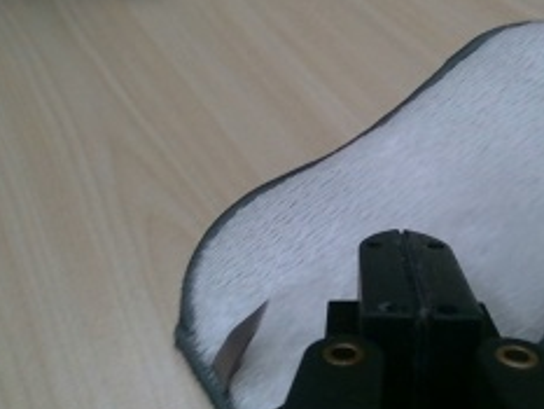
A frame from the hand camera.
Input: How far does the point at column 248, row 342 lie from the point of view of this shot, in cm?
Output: 13.7 cm
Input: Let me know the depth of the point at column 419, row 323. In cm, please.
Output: 7.2 cm
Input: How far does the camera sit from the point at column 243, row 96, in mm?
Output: 205 mm
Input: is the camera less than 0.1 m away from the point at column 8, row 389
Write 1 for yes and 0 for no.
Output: 0
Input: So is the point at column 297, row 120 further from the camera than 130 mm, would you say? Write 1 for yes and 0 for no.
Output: 1
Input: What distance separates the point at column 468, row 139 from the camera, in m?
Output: 0.149 m
